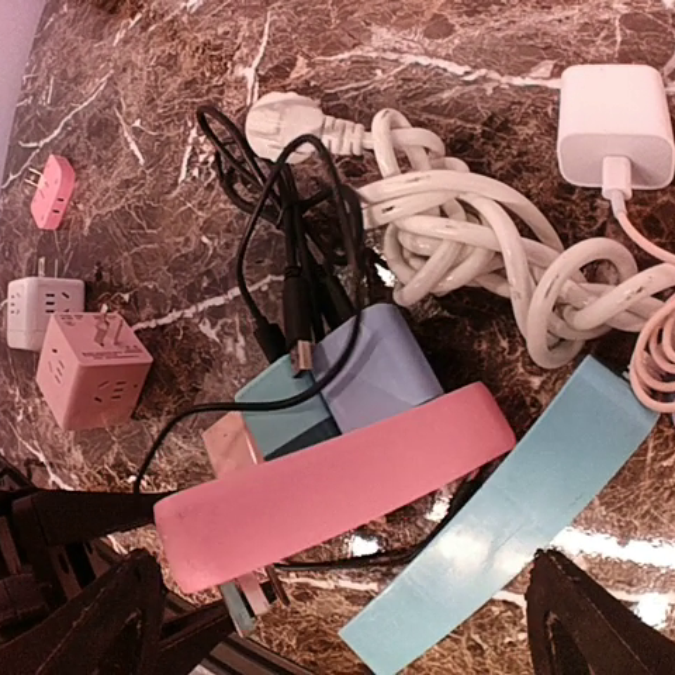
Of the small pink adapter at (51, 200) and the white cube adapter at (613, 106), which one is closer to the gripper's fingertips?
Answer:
the white cube adapter
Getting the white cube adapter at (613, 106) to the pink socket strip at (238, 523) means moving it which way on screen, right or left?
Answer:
left
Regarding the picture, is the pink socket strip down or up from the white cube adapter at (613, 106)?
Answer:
down
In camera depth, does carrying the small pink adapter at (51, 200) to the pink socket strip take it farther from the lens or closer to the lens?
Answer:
closer
